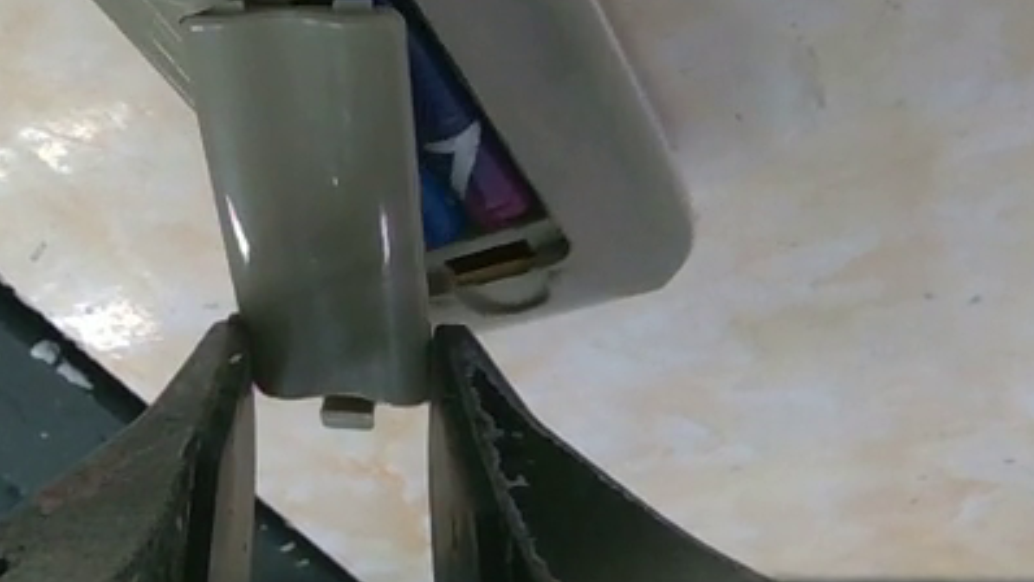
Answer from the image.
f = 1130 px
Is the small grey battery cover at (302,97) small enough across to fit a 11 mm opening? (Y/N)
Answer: N
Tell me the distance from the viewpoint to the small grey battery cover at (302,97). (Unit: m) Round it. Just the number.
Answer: 0.12
